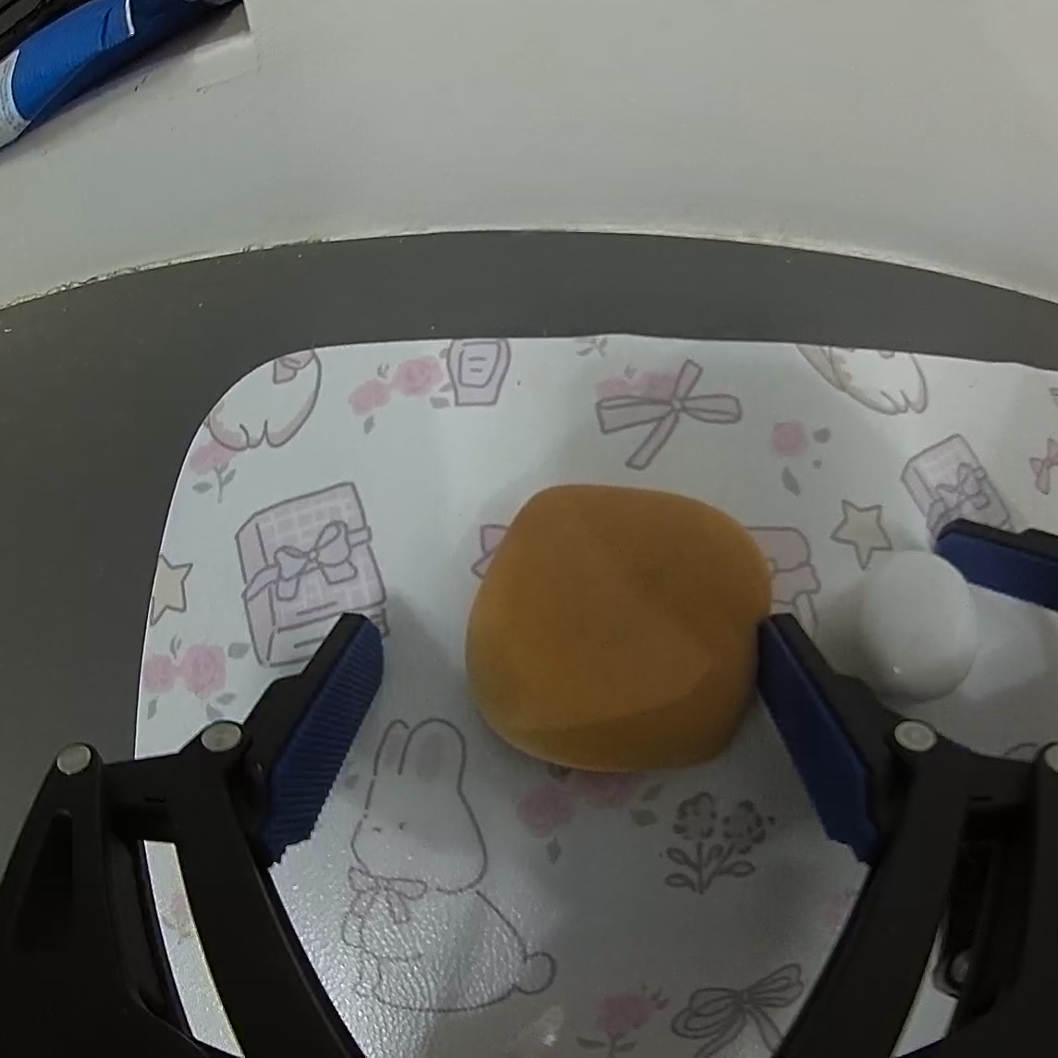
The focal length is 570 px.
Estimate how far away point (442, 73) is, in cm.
13.1
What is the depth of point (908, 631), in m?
0.10
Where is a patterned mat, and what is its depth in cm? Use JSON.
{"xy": [408, 902], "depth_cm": 9.1}
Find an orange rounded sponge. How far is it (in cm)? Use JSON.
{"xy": [616, 629], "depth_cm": 10.5}
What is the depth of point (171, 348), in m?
0.16
